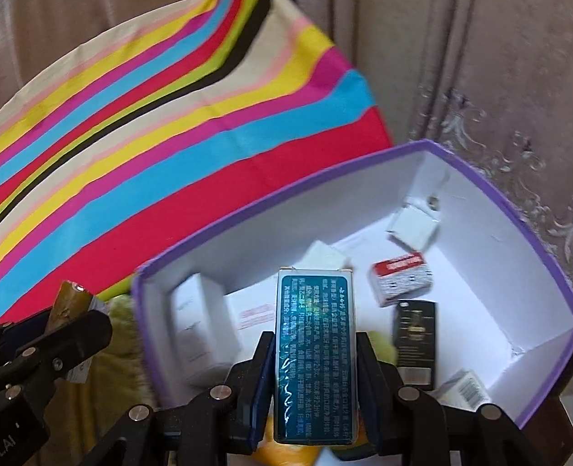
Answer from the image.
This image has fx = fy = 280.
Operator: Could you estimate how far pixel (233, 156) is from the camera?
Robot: I'd say 10.5 inches.
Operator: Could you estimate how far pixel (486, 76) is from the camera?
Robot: I'd say 22.1 inches.
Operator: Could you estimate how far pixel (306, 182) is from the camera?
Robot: I'd say 8.8 inches.
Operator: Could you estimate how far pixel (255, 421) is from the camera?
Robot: I'd say 2.6 inches.
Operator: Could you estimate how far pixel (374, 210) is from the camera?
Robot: I'd say 11.9 inches.
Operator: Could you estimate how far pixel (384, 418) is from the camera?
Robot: I'd say 2.4 inches.
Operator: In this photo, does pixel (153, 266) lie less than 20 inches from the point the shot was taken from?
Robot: Yes.
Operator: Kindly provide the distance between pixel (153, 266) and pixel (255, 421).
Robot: Estimated: 6.4 inches.
